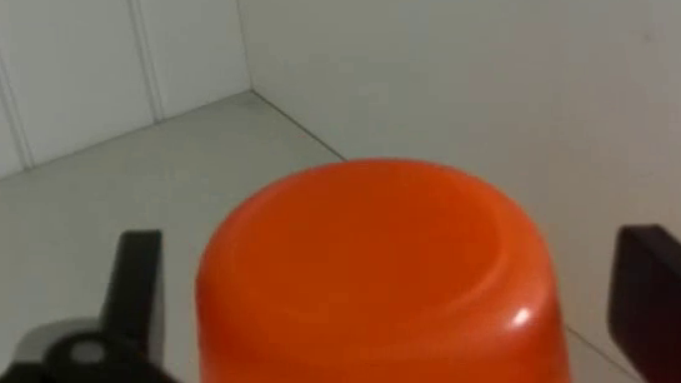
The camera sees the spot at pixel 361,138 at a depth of 36 centimeters.
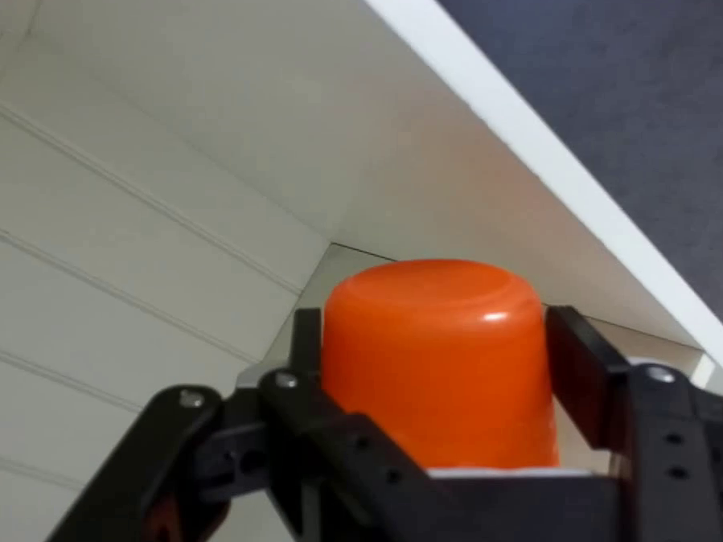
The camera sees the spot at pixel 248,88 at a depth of 22 centimeters.
